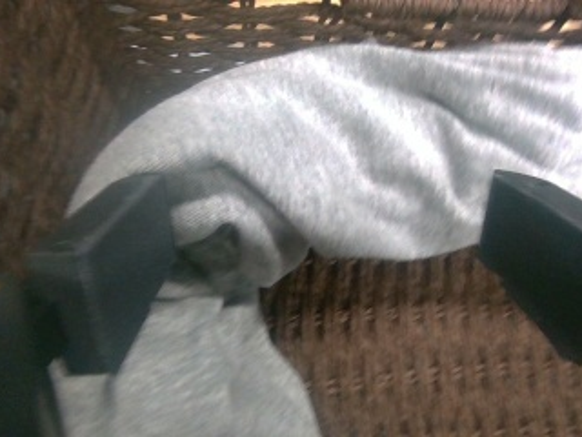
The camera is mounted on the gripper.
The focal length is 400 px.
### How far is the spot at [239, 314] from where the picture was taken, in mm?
132 mm

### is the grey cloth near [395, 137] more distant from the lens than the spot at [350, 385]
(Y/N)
N

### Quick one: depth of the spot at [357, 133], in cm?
12 cm

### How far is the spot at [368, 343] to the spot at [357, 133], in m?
0.09 m

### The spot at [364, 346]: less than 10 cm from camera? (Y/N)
N

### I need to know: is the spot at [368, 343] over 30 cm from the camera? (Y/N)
N

